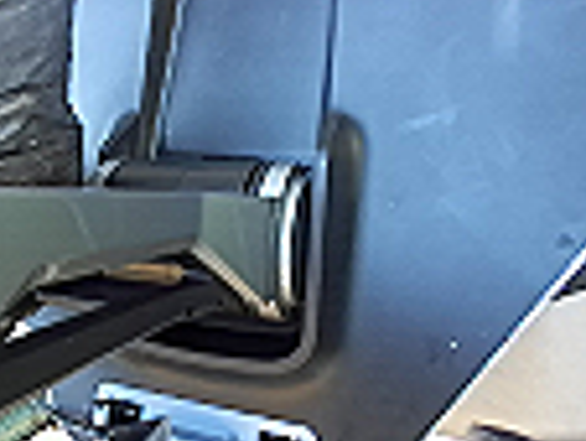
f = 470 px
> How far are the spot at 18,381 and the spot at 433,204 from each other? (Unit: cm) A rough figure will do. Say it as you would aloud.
Thirty-one centimetres
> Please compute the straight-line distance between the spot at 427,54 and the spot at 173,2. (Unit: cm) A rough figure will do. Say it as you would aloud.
Twenty-seven centimetres
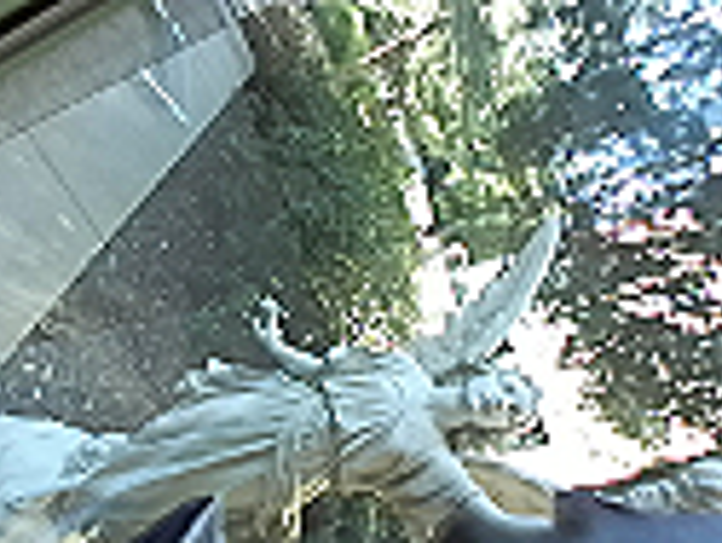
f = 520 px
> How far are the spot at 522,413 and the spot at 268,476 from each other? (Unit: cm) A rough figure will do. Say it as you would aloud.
Forty-six centimetres
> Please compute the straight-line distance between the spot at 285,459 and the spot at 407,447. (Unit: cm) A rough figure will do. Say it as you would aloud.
Twenty-one centimetres
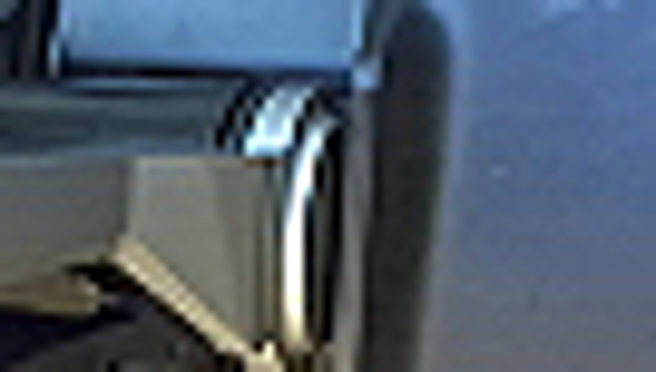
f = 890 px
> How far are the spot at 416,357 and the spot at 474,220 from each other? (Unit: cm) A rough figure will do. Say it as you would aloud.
Six centimetres
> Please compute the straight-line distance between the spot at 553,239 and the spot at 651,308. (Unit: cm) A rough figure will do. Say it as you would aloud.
Five centimetres
